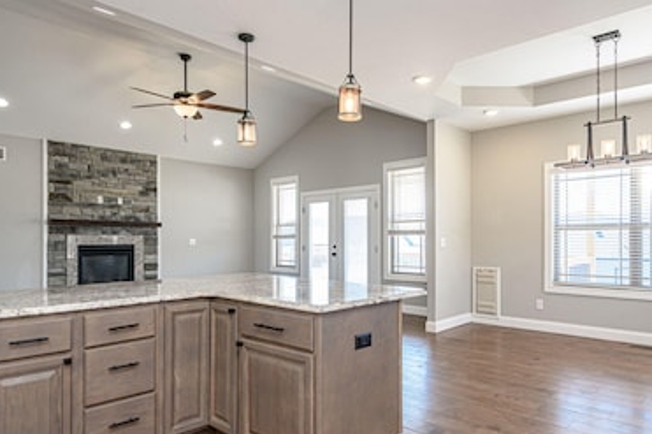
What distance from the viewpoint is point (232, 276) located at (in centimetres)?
331

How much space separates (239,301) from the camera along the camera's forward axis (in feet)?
7.84

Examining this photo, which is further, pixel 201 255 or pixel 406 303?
pixel 201 255

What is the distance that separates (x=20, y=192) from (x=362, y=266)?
16.6ft

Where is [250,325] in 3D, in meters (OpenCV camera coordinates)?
(-0.39, 0.58, 2.33)

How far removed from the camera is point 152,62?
18.9ft

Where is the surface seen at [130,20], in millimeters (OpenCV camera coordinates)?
(-1399, -1421, 3361)

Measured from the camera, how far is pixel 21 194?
6.55 m

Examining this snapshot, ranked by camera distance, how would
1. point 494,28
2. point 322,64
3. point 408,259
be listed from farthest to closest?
point 408,259, point 322,64, point 494,28

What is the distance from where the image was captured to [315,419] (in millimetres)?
1977

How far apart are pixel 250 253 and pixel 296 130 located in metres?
2.76

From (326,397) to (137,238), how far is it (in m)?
6.51

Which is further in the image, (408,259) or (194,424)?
(408,259)

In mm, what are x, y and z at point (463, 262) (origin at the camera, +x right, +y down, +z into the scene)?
(1923, 645, 5921)

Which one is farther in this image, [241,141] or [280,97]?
[280,97]

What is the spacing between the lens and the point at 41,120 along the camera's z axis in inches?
252

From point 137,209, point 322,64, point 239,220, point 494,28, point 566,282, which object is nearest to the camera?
point 494,28

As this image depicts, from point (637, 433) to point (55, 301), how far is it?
3395mm

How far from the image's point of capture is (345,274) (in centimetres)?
739

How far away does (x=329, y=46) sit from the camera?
3.47 metres

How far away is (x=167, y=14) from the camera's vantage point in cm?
307

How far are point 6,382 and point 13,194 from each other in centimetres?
553

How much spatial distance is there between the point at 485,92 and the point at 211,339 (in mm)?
4178
